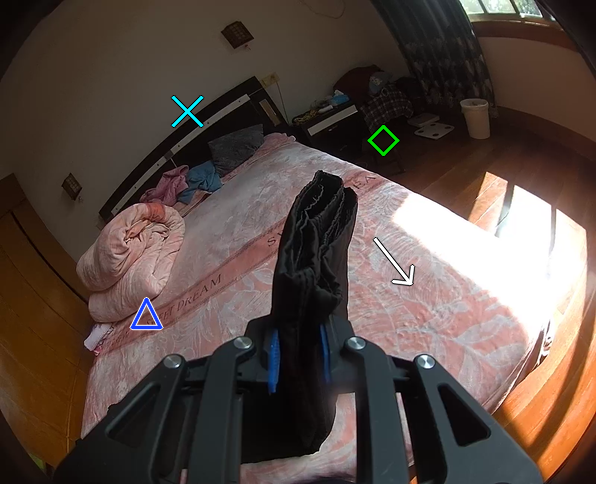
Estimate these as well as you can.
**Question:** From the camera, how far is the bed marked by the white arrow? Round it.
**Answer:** 0.34 m.

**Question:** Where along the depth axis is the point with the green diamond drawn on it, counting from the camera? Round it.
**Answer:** 1.34 m.

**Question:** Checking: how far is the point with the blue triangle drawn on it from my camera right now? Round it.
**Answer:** 0.77 m.

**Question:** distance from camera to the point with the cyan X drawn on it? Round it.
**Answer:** 1.55 m.

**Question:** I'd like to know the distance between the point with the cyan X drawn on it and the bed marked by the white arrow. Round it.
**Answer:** 2.04 m.

